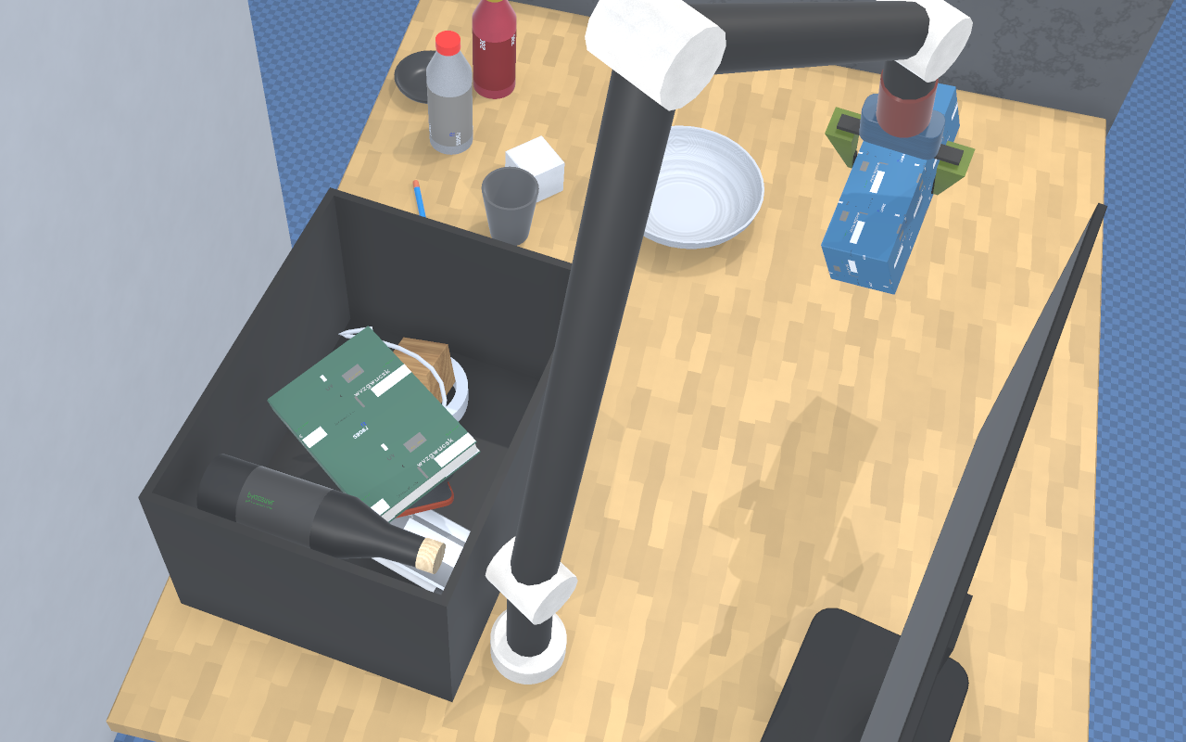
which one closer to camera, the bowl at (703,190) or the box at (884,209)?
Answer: That would be the box.
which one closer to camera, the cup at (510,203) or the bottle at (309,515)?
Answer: That would be the bottle.
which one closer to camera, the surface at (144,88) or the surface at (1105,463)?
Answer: That would be the surface at (144,88).
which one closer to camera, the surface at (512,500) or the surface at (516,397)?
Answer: That would be the surface at (512,500).
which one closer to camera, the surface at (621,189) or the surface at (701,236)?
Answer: That would be the surface at (621,189).
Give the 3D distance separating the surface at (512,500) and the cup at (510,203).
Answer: About 50 cm apart.
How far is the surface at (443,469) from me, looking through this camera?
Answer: Roughly 140 cm.
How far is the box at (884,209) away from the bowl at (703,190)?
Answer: That's roughly 52 cm.
